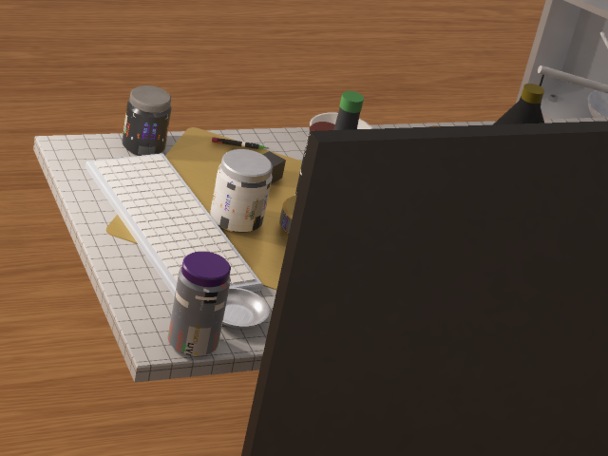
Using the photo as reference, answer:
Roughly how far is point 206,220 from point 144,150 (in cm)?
20.7

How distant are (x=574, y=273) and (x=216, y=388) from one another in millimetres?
1793

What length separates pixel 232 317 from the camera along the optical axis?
7.008ft

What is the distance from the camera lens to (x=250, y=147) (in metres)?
2.531

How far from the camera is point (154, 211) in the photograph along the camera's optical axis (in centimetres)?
230.0

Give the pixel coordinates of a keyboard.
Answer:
[165,217]

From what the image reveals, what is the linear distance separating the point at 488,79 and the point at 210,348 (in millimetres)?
2961

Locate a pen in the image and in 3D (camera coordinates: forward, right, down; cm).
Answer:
[237, 143], at (252.7, -10.7, -13.7)

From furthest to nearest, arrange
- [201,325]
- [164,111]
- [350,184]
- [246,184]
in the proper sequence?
[164,111] → [246,184] → [201,325] → [350,184]

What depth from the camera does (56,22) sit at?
4643 millimetres

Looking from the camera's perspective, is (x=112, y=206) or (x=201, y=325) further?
(x=112, y=206)

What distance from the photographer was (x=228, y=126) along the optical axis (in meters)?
4.309

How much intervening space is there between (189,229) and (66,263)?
141.3 cm

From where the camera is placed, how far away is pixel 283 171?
2.467 metres

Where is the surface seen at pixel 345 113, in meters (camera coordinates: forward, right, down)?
(2.097, 0.056, -0.155)

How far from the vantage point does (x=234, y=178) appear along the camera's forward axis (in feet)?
7.442

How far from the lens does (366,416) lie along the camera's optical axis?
166.0 cm

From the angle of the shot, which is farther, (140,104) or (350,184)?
(140,104)

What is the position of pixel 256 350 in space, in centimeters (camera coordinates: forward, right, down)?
(209.2, -6.5, 16.4)
